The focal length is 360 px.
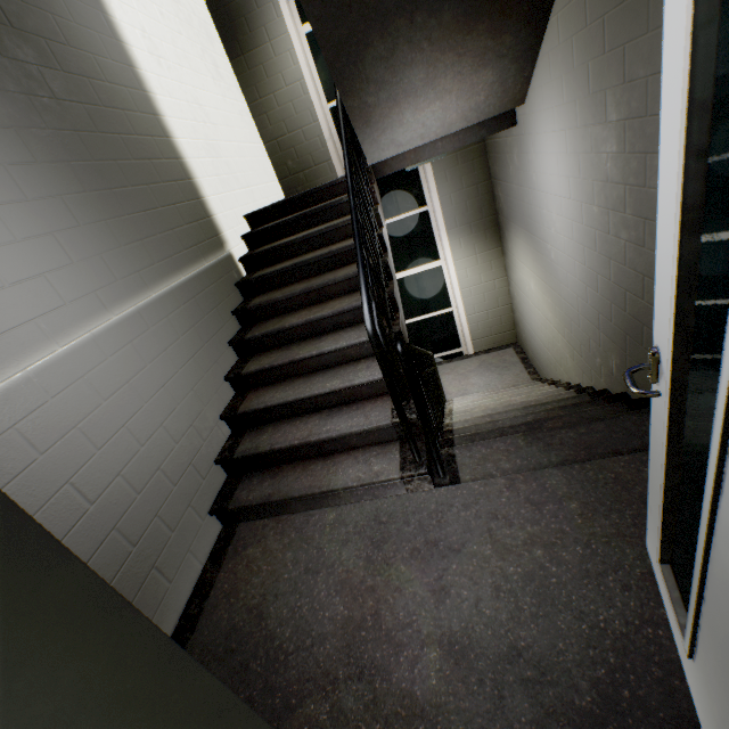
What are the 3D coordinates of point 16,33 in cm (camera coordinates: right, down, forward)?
(-190, -181, 199)

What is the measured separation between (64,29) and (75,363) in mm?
2229

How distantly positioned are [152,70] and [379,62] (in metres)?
2.08

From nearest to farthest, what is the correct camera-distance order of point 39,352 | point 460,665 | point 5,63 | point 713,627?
point 713,627
point 460,665
point 39,352
point 5,63

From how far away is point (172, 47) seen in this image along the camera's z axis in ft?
11.6

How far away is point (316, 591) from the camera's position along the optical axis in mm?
1903

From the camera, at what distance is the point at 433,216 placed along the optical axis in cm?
577

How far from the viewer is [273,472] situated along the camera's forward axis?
258cm

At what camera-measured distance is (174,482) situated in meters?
2.25

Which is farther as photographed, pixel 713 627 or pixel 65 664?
pixel 713 627

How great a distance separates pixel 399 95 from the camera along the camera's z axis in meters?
2.83

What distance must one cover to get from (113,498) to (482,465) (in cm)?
204

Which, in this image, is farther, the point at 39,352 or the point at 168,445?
the point at 168,445

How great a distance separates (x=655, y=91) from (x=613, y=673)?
2445 mm

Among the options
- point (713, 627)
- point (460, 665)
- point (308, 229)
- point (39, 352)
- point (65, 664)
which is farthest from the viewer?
point (308, 229)

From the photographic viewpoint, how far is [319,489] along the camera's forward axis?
2.28m

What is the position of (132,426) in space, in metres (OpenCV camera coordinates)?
(-1.31, 0.35, 2.06)

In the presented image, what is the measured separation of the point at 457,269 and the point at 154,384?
497 cm

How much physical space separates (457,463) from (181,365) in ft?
6.53

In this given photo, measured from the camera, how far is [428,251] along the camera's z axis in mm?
6062

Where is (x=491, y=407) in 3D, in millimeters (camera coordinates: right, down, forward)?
(1387, 466, 3980)

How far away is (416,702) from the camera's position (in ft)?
4.56

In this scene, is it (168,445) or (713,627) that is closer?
(713,627)
